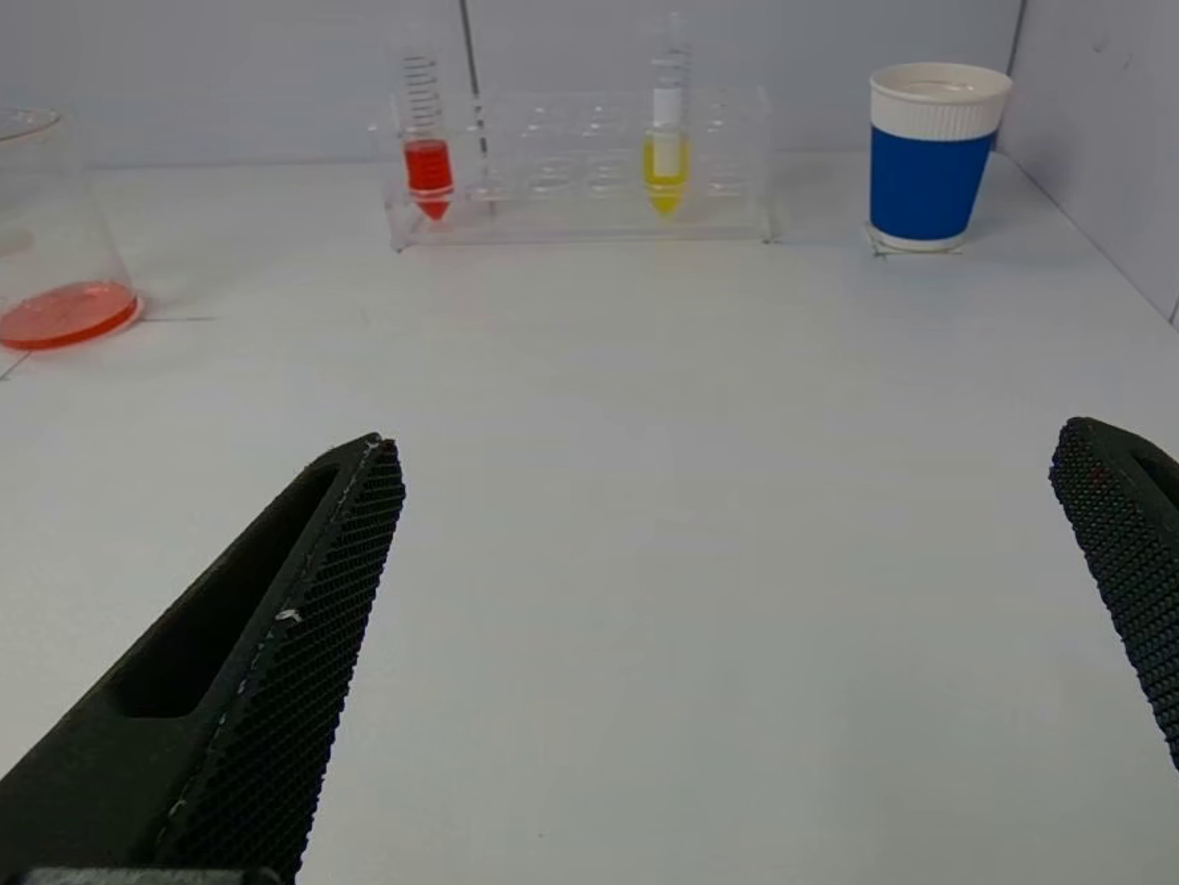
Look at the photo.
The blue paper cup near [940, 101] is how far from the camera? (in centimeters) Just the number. 45.4
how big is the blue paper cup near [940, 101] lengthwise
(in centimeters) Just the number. 10.9
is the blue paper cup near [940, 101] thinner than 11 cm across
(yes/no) Yes
